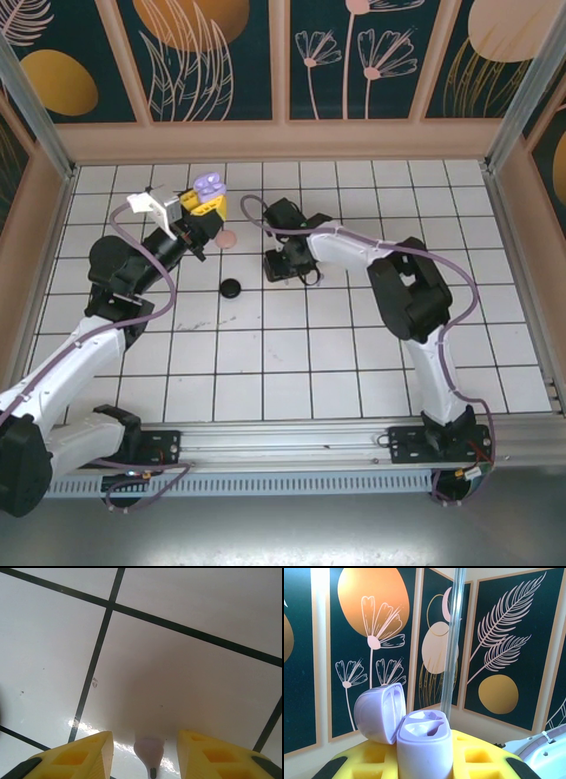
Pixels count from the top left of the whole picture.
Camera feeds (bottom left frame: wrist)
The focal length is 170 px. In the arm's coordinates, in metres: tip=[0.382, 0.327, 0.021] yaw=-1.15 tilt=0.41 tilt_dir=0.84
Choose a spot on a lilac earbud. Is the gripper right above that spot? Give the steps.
Lilac earbud: at (149, 751)
Going straight down, the gripper lands at: (147, 733)
Gap right in the picture ≈ 0.001 m
Gap up in the picture ≈ -0.010 m
Picture right, in the arm's axes = (cos(yaw), sin(yaw)) = (cos(-1.15), sin(-1.15)) = (0.408, -0.913)
Picture up, in the arm's axes = (-sin(yaw), cos(yaw)) = (0.913, 0.408)
Move = gap right × picture right + gap up × picture up = 0.001 × (0.408, -0.913) + (-0.010) × (0.913, 0.408) = (-0.009, -0.005) m
Goal = tip + move = (0.382, 0.327) + (-0.009, -0.005) = (0.373, 0.322) m
Length of the move = √((-0.009)² + (-0.005)²) = 0.010 m
Lined up (within 0.02 m)? 0.010 < 0.02, so yes
